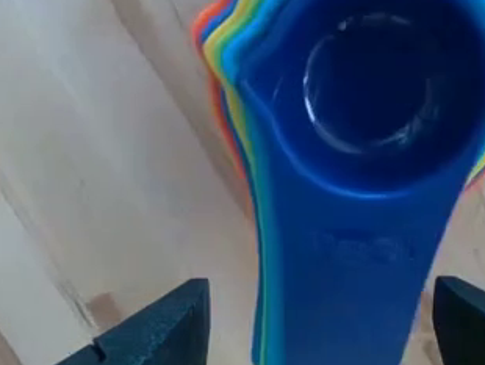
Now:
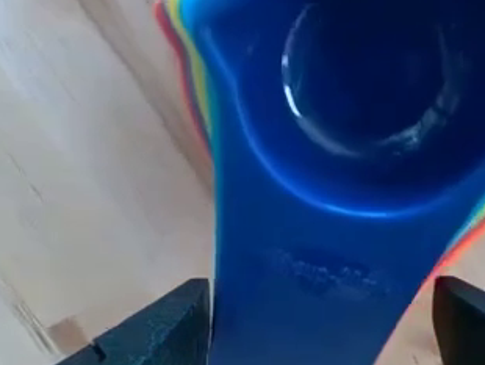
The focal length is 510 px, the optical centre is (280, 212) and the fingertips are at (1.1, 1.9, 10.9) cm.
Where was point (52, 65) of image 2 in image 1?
[101, 77]
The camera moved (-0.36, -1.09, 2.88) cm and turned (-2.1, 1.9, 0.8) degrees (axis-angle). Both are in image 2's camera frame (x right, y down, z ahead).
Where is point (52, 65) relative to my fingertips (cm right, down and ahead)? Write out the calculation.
In image 1: (101, 77)
Lens distortion: small
Corrected for the turn = (101, 77) rotated by (2.1, -1.9, -0.8) degrees = (78, 58)
Disparity in x = 78 - 52 = 26 px
Pixels from centre = 78 - 280 = -202 px
Depth = (focal length * move right - pixels from centre * move ahead) / disparity = (510 * (-0.36) - (-202) * 2.88) / 26 = (-183.6 - (-581.76)) / 26 = 398.16 / 26 = 15.3 cm
Right of the camera = (x - centre x) * depth / focal length = (52 - 280) * 15.3 / 510 = -6.8 cm
Down from the camera = (y - centre y) * depth / focal length = (65 - 212) * 15.3 / 510 = -4.4 cm
From the fingertips = (right, down, depth) - fingertips = (-6.8, -4.4, 15.3) - (1.1, 1.9, 10.9) = (-7.9, -6.3, 4.4) cm
If I closed now, would that point be between the fingertips? no
